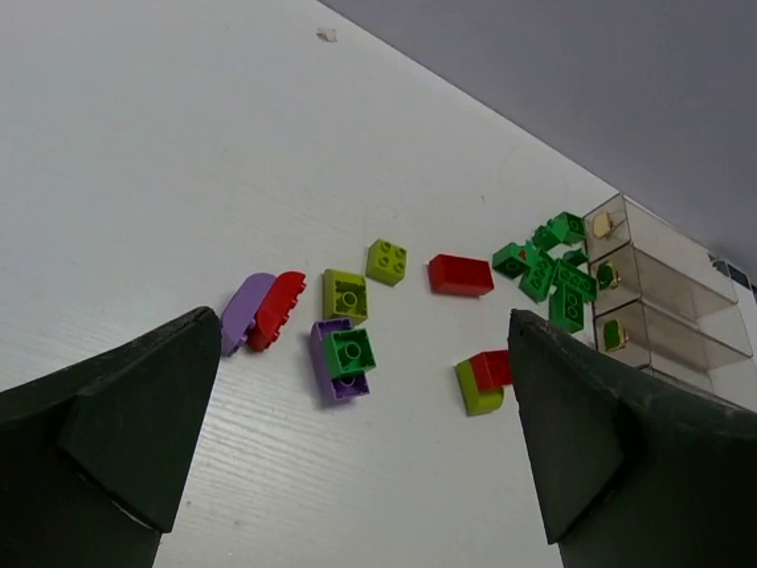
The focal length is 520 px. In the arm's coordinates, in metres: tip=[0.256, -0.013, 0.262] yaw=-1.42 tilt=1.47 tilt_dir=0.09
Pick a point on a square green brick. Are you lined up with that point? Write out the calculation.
Square green brick: pixel (385, 257)
Spot straight below the gripper: (172, 467)
Offset right in the image ≈ 0.143 m
Offset up in the image ≈ 0.193 m
Image right, in the arm's axes = (cos(yaw), sin(yaw)) = (cos(-1.42), sin(-1.42)) = (0.150, -0.989)
Image up, in the arm's axes = (-sin(yaw), cos(yaw)) = (0.989, 0.150)
Move = offset right × image right + offset up × image up = 0.143 × (0.150, -0.989) + 0.193 × (0.989, 0.150) = (0.212, -0.112) m
Goal = tip + move = (0.256, -0.013) + (0.212, -0.112) = (0.468, -0.125) m
Length of the move = √(0.212² + (-0.112)²) = 0.240 m
Lined up (within 0.02 m)? 0.240 ≥ 0.02, so no
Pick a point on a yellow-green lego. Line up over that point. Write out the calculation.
Yellow-green lego: pixel (344, 289)
Spot straight below the gripper: (172, 467)
Offset right in the image ≈ 0.106 m
Offset up in the image ≈ 0.153 m
Image right, in the arm's axes = (cos(yaw), sin(yaw)) = (cos(-1.42), sin(-1.42)) = (0.150, -0.989)
Image up, in the arm's axes = (-sin(yaw), cos(yaw)) = (0.989, 0.150)
Move = offset right × image right + offset up × image up = 0.106 × (0.150, -0.989) + 0.153 × (0.989, 0.150) = (0.167, -0.082) m
Goal = tip + move = (0.256, -0.013) + (0.167, -0.082) = (0.423, -0.095) m
Length of the move = √(0.167² + (-0.082)²) = 0.186 m
Already lined up (within 0.02 m)? 0.186 ≥ 0.02, so no
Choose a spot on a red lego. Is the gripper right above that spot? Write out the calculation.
Red lego: pixel (453, 276)
Spot straight below the gripper: (172, 467)
Offset right in the image ≈ 0.218 m
Offset up in the image ≈ 0.195 m
Image right, in the arm's axes = (cos(yaw), sin(yaw)) = (cos(-1.42), sin(-1.42)) = (0.150, -0.989)
Image up, in the arm's axes = (-sin(yaw), cos(yaw)) = (0.989, 0.150)
Move = offset right × image right + offset up × image up = 0.218 × (0.150, -0.989) + 0.195 × (0.989, 0.150) = (0.226, -0.186) m
Goal = tip + move = (0.256, -0.013) + (0.226, -0.186) = (0.482, -0.199) m
Length of the move = √(0.226² + (-0.186)²) = 0.293 m
Lined up (within 0.02 m)? 0.293 ≥ 0.02, so no
